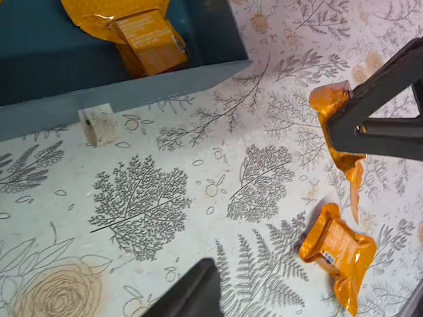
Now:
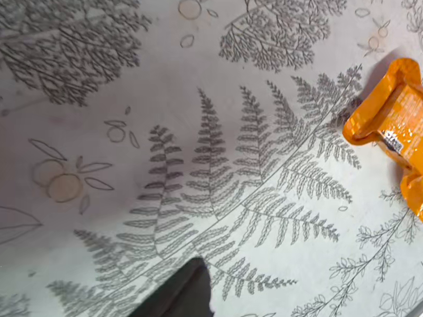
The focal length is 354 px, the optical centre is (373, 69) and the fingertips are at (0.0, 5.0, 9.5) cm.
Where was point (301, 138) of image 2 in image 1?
[273, 264]
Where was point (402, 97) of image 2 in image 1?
[331, 227]
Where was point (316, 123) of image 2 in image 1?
[281, 253]
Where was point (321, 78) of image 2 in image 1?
[282, 223]
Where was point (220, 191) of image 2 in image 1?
[227, 308]
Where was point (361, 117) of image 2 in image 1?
[308, 244]
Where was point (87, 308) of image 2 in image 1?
out of view
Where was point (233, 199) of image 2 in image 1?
[235, 313]
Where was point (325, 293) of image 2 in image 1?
out of view
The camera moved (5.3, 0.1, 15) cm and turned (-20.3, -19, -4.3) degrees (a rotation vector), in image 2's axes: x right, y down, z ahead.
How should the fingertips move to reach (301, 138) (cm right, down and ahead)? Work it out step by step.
Match in image 1: (273, 264)
Lens distortion: small
Without the rotation = (273, 264) rotated by (20.3, 19, 4.3) degrees = (390, 115)
Parallax in x = 390 - 301 = 89 px
Pixels from centre = 390 - 373 = 17 px
Depth = (focal length * move right - pixels from centre * move ahead) / parallax = (354 * 5.3 - 17 * 15) / 89 = (1876.2 - 255) / 89 = 1621.2 / 89 = 18.2 cm
Right of the camera ~ -3.7 cm
Down from the camera ~ 3.3 cm
From the fingertips = (right, down, depth) - fingertips = (-3.7, 3.3, 18.2) - (0.0, 5.0, 9.5) = (-3.7, -1.7, 8.7) cm
Is that point where the fingertips would close? no
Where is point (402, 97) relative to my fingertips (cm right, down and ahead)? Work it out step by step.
Match in image 1: (331, 227)
Lens distortion: small
Without the rotation = (331, 227) rotated by (20.3, 19, 4.3) degrees = (443, 93)
Parallax in x = 443 - 402 = 41 px
Pixels from centre = 443 - 373 = 70 px
Depth = (focal length * move right - pixels from centre * move ahead) / parallax = (354 * 5.3 - 70 * 15) / 41 = (1876.2 - 1050) / 41 = 826.2 / 41 = 20.2 cm
Right of the camera = (x - centre x) * depth / focal length = (402 - 373) * 20.2 / 354 = 1.7 cm
Down from the camera = (y - centre y) * depth / focal length = (97 - 69) * 20.2 / 354 = 1.6 cm
From the fingertips = (right, down, depth) - fingertips = (1.7, 1.6, 20.2) - (0.0, 5.0, 9.5) = (1.7, -3.4, 10.7) cm
Is that point where the fingertips would close? no
